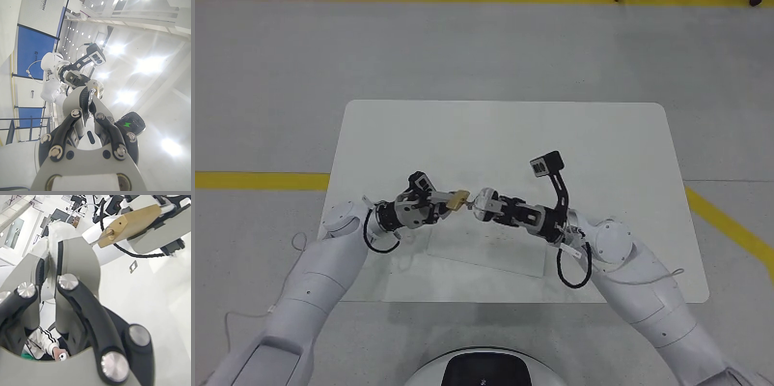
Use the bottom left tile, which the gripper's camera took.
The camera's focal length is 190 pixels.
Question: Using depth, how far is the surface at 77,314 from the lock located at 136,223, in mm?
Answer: 100

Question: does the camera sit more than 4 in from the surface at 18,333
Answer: No

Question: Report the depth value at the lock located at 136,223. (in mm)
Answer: 153

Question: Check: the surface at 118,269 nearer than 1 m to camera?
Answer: No

